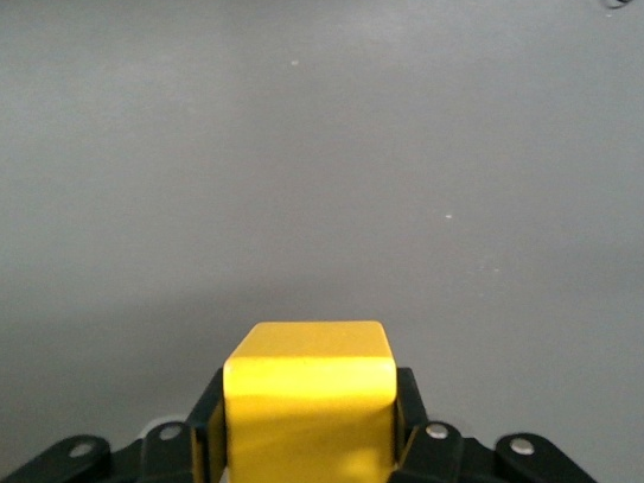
How far apart, point to point, are the surface at (153, 82) and the surface at (93, 153)?
approx. 0.105 m
How far do you reckon the surface at (100, 59) is from the surface at (586, 275)?
approx. 0.590 m
What is the depth value of the surface at (93, 153)?
approx. 0.507 m
Camera distance of the surface at (586, 275)?
approx. 0.525 m
What is the depth value of the surface at (155, 433)?
approx. 0.116 m
Could you work out the distance between the surface at (155, 433) and the surface at (310, 148)?
approx. 0.411 m
Find the distance between the surface at (100, 59) and the camera.
approx. 0.483 m
What's the z-distance of the surface at (153, 82) from the camera?
approx. 0.486 m
